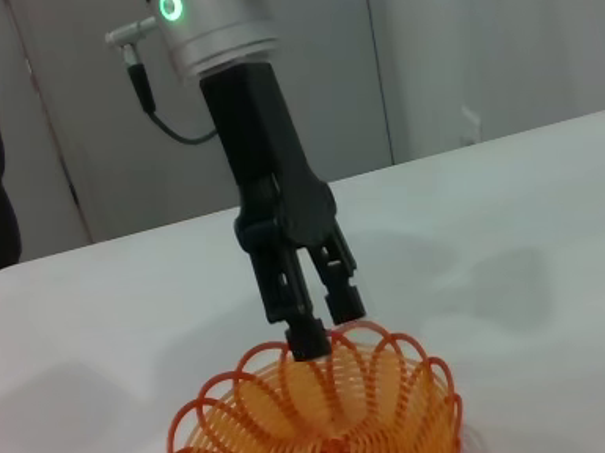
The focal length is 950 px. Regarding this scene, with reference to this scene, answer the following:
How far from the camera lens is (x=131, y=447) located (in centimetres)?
54.2

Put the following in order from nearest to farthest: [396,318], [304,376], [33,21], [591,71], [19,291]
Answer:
1. [304,376]
2. [396,318]
3. [19,291]
4. [591,71]
5. [33,21]

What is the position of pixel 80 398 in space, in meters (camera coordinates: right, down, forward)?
(-0.133, 0.104, 0.592)

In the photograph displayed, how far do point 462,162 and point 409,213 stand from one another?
0.327ft

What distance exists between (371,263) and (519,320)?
0.131m

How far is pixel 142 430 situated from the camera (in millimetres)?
555

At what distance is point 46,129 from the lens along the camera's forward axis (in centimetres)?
213.2

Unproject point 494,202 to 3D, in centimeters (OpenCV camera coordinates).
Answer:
(15.0, -1.9, 73.7)

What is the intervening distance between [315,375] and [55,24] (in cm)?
169.4

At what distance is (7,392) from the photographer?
613 mm

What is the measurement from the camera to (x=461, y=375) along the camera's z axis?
1.797 ft

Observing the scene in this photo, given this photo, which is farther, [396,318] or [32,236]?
[32,236]

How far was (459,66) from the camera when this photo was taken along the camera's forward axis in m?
1.756

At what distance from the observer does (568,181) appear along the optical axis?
748 mm

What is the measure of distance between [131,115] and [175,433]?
5.558 ft

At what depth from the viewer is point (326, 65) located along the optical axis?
7.475 ft

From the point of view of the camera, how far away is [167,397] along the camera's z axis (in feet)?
1.899

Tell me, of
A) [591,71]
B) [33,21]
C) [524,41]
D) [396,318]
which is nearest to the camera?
[396,318]

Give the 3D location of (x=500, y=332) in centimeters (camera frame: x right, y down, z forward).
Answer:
(12.2, 6.6, 58.0)

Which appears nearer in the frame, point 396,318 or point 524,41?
point 396,318

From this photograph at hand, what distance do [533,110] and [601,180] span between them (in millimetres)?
765

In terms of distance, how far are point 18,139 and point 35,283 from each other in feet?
4.826

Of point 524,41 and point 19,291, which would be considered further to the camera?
point 524,41
